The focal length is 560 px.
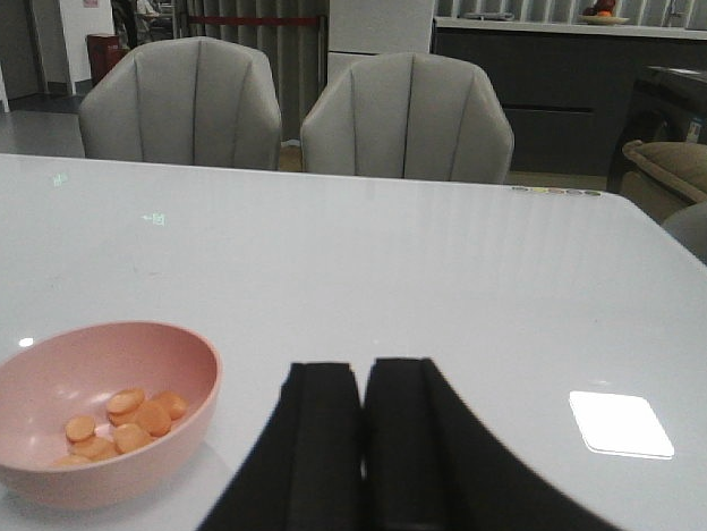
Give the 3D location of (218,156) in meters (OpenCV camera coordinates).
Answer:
(-0.338, -0.273, 1.386)

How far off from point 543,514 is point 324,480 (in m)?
0.029

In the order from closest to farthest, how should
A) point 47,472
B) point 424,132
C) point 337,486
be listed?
point 337,486, point 47,472, point 424,132

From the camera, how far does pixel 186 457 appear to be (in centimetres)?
31.5

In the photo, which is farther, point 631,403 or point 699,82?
point 699,82

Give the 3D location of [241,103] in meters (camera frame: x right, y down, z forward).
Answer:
(-0.267, -0.386, 1.326)

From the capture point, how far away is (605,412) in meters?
0.412

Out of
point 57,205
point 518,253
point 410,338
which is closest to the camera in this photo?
point 410,338

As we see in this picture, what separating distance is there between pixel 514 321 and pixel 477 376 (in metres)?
0.101

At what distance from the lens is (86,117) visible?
1.286 m

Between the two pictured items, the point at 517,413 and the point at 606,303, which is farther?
the point at 606,303

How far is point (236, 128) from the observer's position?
1.344 meters

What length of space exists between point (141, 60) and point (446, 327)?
1.160 m

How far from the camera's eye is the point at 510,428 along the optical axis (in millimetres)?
392

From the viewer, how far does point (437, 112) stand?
1.295 meters

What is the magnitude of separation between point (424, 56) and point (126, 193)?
83.0 centimetres

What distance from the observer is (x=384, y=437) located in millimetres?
93

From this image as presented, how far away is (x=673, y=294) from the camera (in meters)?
0.591

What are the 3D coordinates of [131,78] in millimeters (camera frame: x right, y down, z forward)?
(-531, -447, 1332)

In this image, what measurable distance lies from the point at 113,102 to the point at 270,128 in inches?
15.06

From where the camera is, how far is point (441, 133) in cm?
129.8

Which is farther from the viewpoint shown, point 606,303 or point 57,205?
point 57,205

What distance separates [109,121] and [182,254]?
2.806ft
